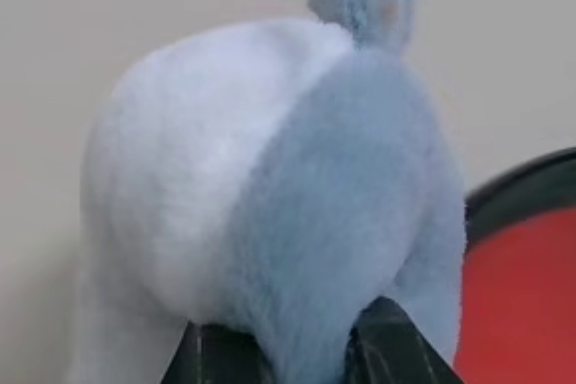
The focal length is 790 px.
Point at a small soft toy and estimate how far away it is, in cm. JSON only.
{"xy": [272, 176], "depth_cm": 7.8}
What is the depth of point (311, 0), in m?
0.106
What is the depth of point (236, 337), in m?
0.077
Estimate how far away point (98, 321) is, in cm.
10.6
